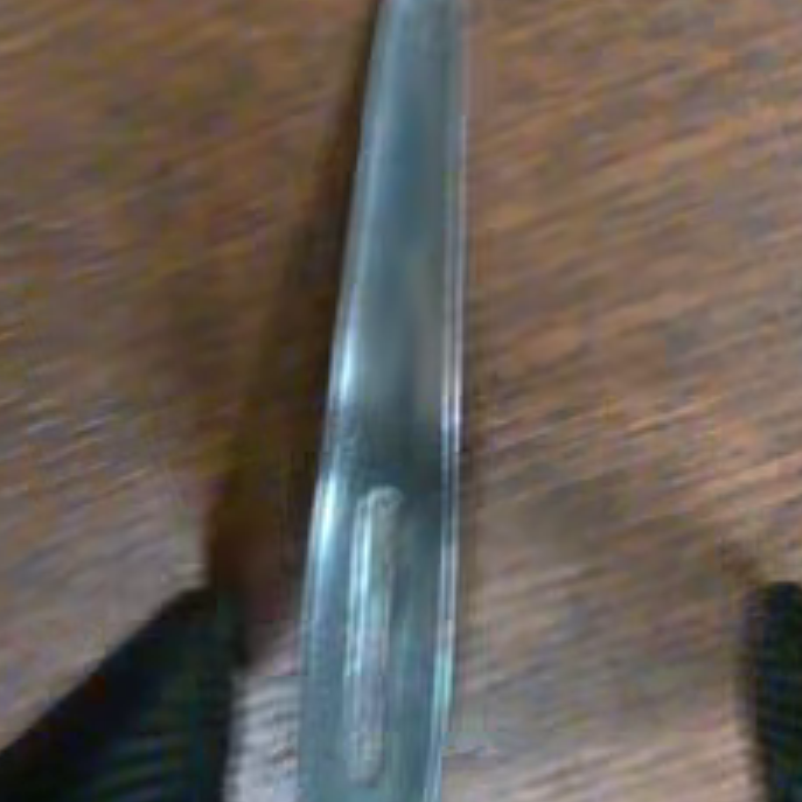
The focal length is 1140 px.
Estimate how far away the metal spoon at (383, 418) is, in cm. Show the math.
Actual size ≈ 1.1 cm
Edges: (324, 416), (461, 421)
Apparent size = √((461 - 324)² + (421 - 416)²) = 137 px
Distance = focal length · actual size / apparent size = 1140 · 1.1 / 137 = 9.2 cm
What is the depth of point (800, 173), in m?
0.092
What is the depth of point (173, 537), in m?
0.100
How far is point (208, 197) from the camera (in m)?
0.093
